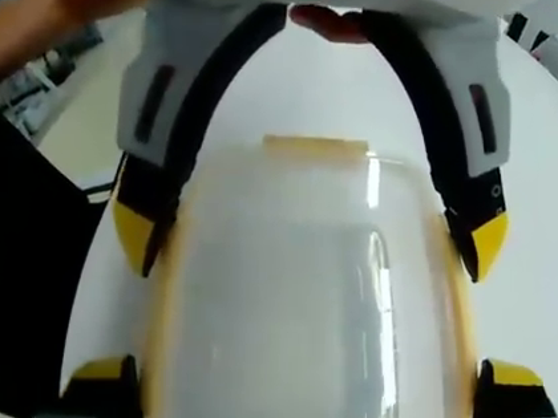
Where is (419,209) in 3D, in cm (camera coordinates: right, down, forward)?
(12.3, -0.2, 22.6)

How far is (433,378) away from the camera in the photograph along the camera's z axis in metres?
0.14

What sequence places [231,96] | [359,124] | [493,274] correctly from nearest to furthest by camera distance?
[493,274] → [359,124] → [231,96]

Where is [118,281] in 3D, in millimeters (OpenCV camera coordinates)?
(-129, 54, 192)

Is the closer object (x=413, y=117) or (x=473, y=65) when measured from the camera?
(x=473, y=65)

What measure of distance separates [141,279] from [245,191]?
4.39 inches

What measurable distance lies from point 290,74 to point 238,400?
14.65 inches

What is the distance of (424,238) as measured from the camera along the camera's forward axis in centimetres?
20.9

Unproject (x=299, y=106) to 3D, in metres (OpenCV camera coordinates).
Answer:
(0.022, -0.119, 0.309)

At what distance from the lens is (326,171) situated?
9.84 inches

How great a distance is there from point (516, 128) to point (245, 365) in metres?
0.50

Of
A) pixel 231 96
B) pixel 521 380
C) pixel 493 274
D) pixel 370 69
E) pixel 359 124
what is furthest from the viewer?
pixel 370 69

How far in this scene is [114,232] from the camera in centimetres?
21.7

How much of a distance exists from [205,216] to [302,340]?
12.3cm

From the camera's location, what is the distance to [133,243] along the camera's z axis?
111 mm

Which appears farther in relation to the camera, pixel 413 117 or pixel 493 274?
pixel 413 117

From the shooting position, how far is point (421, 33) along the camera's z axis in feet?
0.21

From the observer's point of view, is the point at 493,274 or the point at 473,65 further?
the point at 493,274

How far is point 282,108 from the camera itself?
308mm

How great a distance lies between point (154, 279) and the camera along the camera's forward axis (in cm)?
19.3

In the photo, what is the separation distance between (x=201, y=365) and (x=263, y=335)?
4.8cm

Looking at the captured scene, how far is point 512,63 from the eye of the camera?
1.833 ft

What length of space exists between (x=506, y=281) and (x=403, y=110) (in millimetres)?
233
